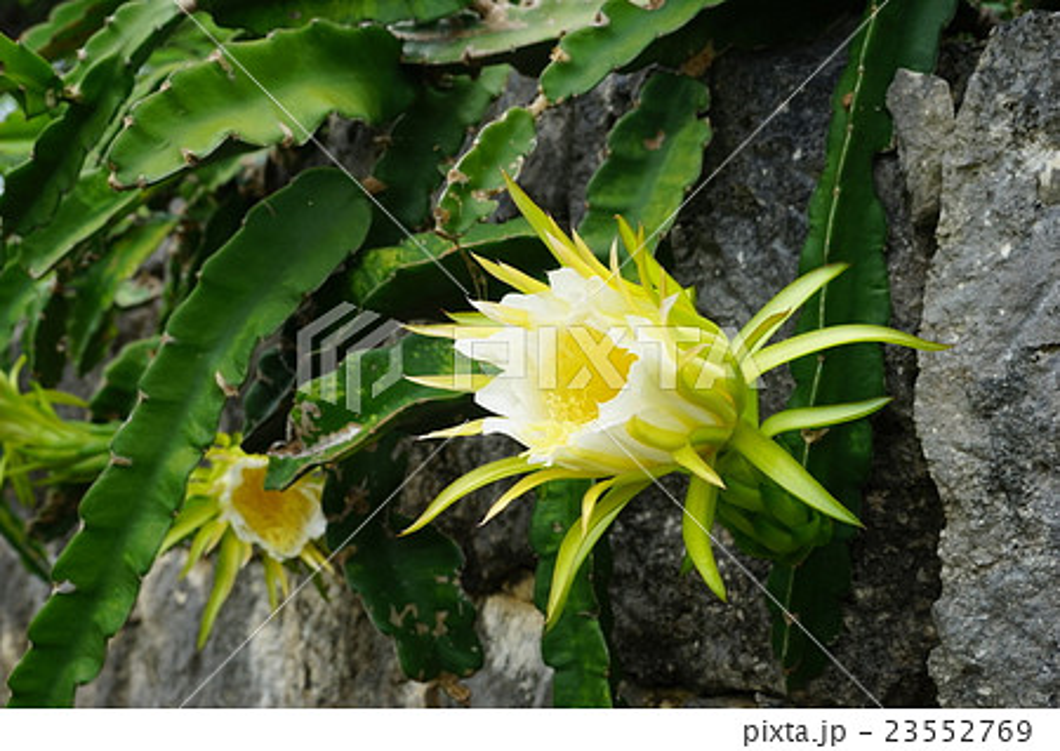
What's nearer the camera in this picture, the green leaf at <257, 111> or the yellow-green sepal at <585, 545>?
yellow-green sepal
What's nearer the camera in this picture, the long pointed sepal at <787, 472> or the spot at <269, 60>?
long pointed sepal at <787, 472>
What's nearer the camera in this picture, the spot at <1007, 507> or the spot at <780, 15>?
spot at <1007, 507>
